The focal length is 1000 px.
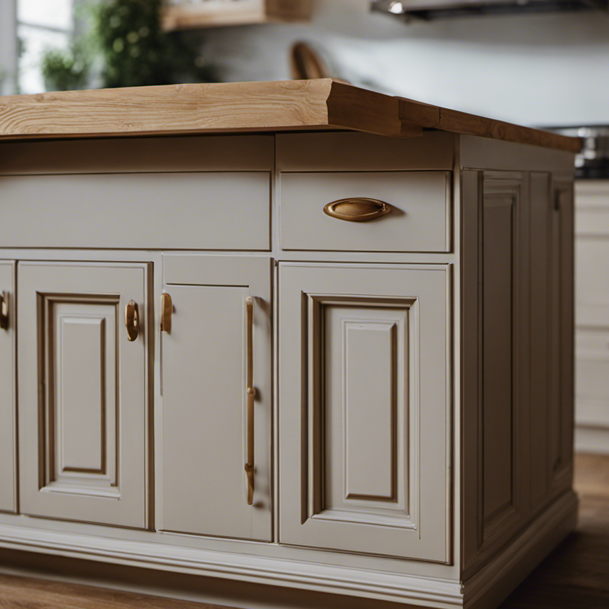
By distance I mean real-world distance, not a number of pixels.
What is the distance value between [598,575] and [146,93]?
131cm

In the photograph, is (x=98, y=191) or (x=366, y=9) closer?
(x=98, y=191)

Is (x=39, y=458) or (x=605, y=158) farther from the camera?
(x=605, y=158)

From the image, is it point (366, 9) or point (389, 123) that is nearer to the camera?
point (389, 123)

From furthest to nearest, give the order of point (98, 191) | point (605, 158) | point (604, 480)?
point (605, 158)
point (604, 480)
point (98, 191)

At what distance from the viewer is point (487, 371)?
182 cm

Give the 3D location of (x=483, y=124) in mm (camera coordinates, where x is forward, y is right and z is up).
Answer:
(1729, 308, 310)

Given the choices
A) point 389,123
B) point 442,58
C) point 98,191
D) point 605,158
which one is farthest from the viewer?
point 442,58

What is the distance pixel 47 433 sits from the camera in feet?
6.35

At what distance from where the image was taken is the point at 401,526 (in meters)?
1.71

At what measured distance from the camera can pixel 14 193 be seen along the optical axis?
1934 mm

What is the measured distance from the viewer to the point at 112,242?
186 centimetres

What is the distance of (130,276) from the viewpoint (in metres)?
1.85

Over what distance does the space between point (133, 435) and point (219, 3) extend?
290 cm

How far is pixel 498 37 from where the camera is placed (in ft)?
13.5

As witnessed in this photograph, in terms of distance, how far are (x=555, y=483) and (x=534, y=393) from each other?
11.5 inches

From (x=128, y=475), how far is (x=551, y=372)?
96 centimetres

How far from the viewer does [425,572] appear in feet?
5.57

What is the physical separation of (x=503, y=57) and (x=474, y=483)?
9.11 feet

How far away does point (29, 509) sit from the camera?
1957 mm

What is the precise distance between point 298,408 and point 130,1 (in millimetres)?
2941

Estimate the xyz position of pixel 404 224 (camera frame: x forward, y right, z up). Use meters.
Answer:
(1.67, 0.17, 0.13)

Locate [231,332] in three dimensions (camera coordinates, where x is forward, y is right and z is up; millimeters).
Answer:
(1800, -131, -50)
